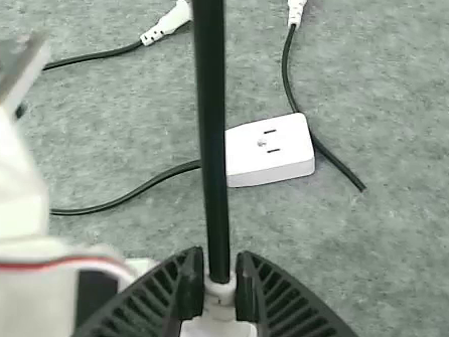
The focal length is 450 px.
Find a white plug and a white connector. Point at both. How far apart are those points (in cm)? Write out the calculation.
White plug: at (268, 151), depth: about 23.6 cm
White connector: at (180, 15), depth: about 30.6 cm
Offset across the image: about 11.2 cm
Depth offset = 30.6 - 23.6 = 7.0 cm
Total distance = sqrt(offset across the image^2 + depth offset^2) = sqrt(11.2^2 + 7.0^2) = 13.2 cm
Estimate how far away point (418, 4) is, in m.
0.302
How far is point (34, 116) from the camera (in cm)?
28.9
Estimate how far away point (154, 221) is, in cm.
24.7
